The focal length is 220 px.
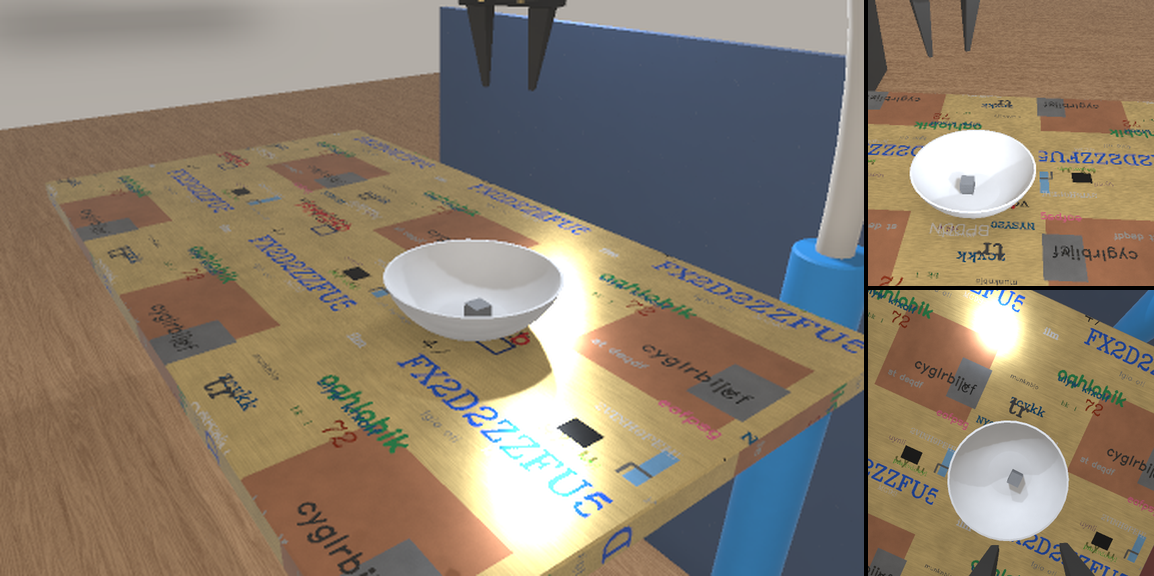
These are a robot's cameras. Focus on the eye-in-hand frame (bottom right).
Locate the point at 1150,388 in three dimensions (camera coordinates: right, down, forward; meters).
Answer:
(0.239, -0.077, 0.354)

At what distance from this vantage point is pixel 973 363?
0.37 meters

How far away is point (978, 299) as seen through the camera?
0.36m

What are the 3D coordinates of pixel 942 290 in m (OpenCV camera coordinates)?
(-0.115, -0.241, 0.366)

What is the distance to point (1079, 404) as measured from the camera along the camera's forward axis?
0.36 metres

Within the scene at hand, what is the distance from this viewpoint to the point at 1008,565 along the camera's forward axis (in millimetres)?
385

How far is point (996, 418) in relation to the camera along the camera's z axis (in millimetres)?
372

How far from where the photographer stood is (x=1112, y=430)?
1.187ft

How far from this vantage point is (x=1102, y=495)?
369mm

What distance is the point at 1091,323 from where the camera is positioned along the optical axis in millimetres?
354

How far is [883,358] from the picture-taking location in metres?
0.38
